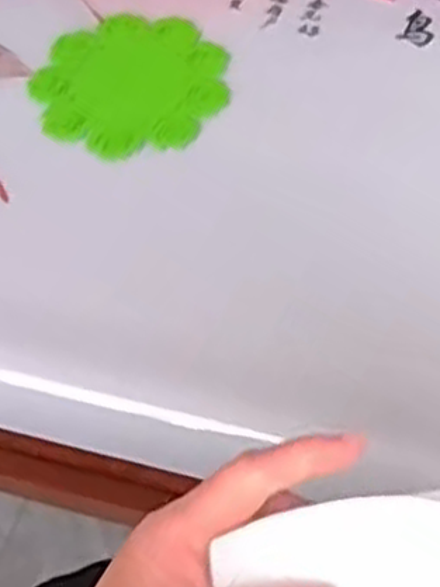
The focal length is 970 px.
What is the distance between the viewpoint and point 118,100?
0.826m

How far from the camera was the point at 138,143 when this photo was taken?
0.811 meters

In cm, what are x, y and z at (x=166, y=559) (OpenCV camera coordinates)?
(-1.8, 9.3, 35.4)

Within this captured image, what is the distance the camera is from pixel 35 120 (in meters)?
0.822

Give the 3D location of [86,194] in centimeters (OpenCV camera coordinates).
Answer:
(-10.8, -8.2, 80.1)

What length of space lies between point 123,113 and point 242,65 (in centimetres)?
11.9

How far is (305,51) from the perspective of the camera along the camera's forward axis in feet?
2.864

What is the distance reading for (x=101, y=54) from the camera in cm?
86.4

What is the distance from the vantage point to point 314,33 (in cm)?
88.6

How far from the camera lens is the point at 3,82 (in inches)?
33.81

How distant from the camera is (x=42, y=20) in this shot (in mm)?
895

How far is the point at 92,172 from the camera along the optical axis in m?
0.802

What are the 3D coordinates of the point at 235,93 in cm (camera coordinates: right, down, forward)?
(1.4, -17.4, 83.7)

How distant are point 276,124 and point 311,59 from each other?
8.6 cm

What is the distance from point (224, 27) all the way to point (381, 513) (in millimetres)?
613
